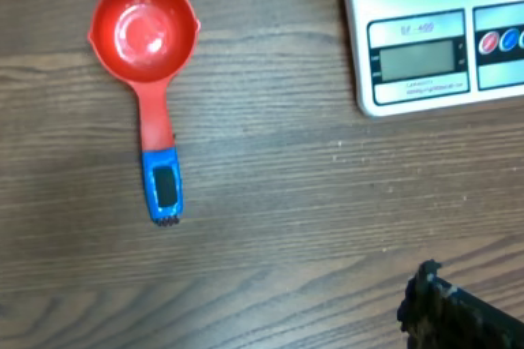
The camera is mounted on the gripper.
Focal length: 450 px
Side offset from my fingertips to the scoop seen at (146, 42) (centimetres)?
4 cm to the left to line up with the scoop seen at (146, 42).
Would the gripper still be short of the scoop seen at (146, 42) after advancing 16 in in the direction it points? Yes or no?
No
